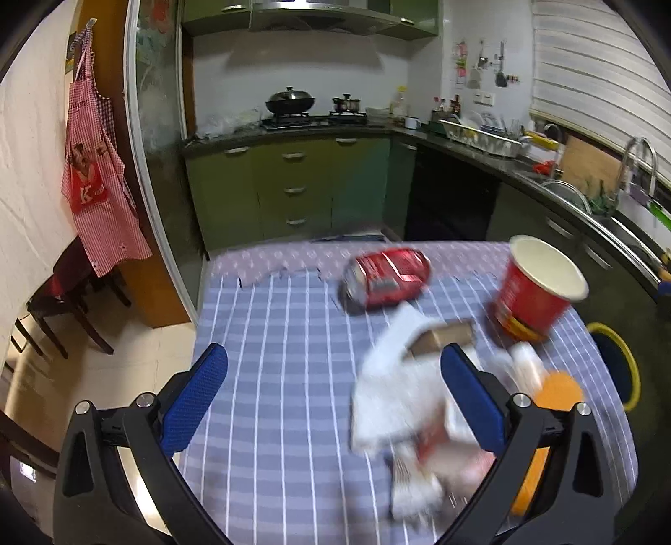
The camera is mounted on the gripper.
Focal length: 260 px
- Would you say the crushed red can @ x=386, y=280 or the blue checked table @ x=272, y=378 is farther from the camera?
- the crushed red can
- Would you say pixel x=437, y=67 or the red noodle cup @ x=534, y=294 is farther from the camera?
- pixel x=437, y=67
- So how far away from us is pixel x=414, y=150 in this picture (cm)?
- 129.3 centimeters
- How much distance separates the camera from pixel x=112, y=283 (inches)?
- 45.9 inches
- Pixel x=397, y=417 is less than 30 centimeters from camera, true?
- yes
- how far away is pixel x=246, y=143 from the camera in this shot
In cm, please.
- 124.2 centimeters
